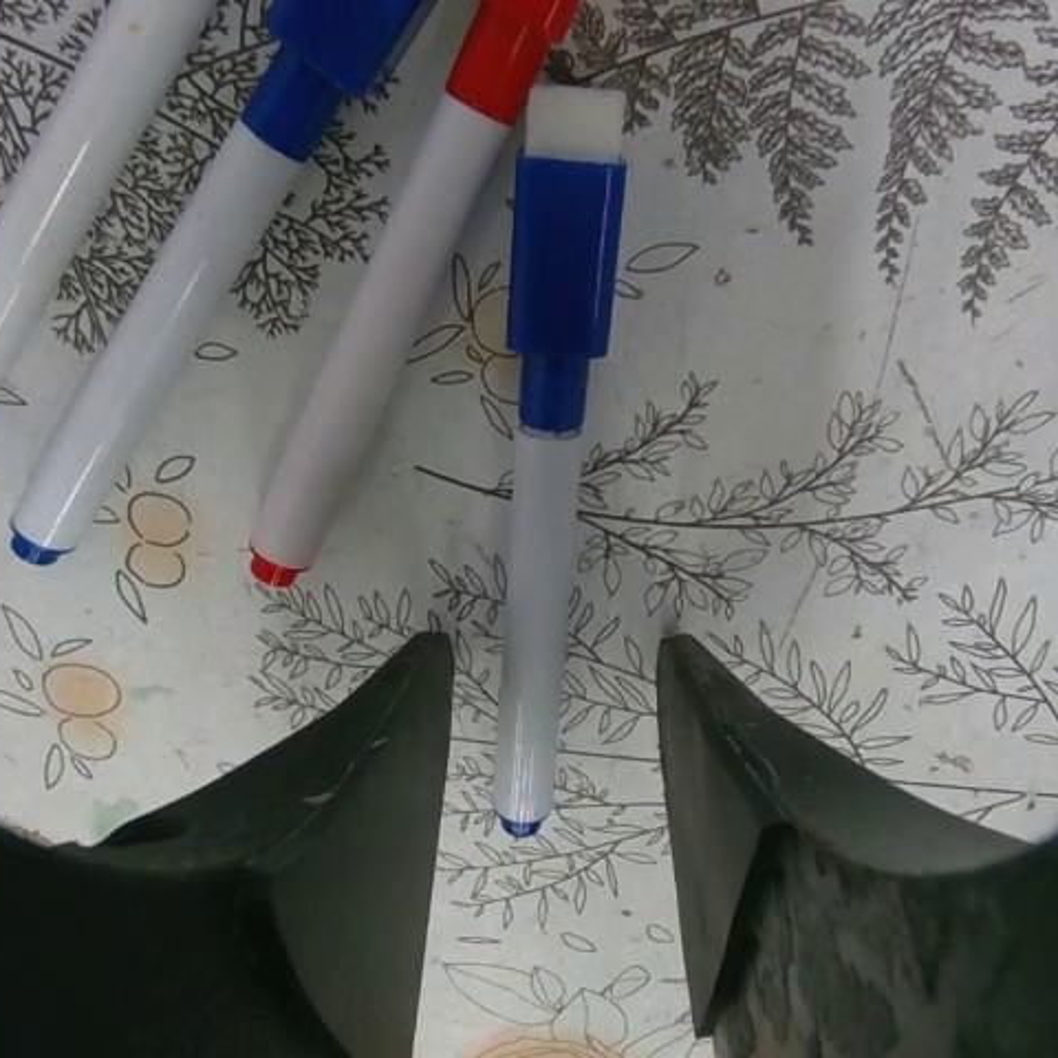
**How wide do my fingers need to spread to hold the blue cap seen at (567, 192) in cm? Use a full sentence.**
A grasp on the blue cap seen at (567, 192) requires a jaw opening of about 1.2 cm.

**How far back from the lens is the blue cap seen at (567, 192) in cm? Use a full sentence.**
In camera coordinates, the blue cap seen at (567, 192) has a depth of 11.1 cm.

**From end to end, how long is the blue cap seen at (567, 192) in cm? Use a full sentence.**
The real-world length of the blue cap seen at (567, 192) comes to approximately 3.4 cm.

